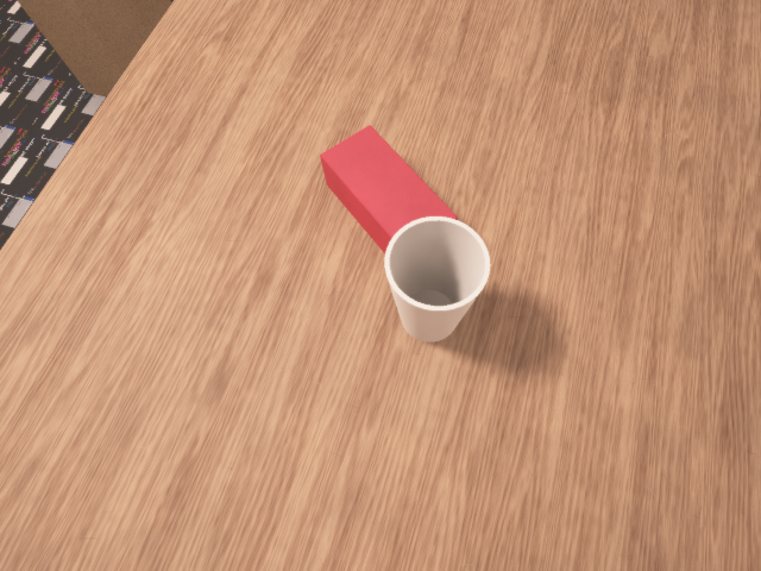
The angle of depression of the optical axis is 66 deg.
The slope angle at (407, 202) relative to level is 0 deg.
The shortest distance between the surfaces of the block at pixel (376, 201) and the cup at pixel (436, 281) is 1cm.
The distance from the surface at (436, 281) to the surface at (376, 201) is 8cm.
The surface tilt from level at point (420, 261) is 84 deg.
